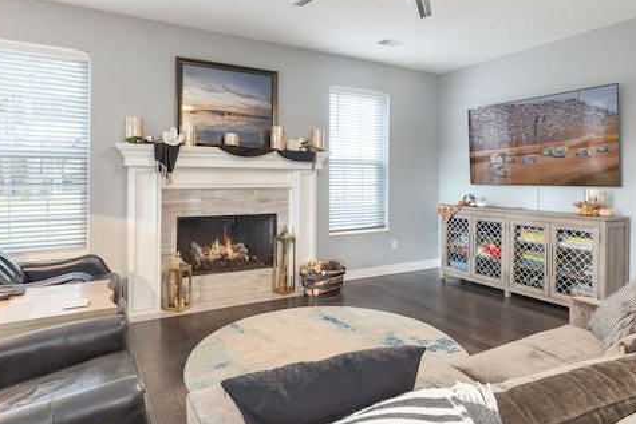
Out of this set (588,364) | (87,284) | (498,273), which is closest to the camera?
(588,364)

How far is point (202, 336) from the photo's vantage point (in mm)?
3237

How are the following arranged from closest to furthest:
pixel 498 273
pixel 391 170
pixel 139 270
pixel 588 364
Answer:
pixel 588 364
pixel 139 270
pixel 498 273
pixel 391 170

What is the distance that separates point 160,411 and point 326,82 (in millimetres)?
3797

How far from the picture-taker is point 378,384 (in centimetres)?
92

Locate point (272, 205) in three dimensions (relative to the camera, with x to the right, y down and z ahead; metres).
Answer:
(-0.51, -0.08, 4.49)

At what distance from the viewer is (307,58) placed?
463 centimetres

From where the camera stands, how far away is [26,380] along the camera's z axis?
1.69 metres

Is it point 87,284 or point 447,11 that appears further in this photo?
point 447,11

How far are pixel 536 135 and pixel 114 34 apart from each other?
14.6 ft

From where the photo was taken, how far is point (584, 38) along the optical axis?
13.4 ft

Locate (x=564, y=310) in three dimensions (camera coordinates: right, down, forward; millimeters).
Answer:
(2372, 945, 4013)

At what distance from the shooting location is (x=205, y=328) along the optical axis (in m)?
3.40

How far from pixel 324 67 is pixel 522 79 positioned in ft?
7.60

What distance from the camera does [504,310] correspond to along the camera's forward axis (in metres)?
3.98

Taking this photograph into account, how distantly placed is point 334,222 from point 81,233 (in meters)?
2.73

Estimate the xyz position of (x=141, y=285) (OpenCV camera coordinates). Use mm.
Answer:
(-1628, 671, 3708)

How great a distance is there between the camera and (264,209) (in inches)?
175

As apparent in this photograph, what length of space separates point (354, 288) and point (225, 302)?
1475mm

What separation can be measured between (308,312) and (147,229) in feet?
5.46

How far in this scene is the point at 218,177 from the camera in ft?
13.3

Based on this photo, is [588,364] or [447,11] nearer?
[588,364]

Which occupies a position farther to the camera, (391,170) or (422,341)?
(391,170)
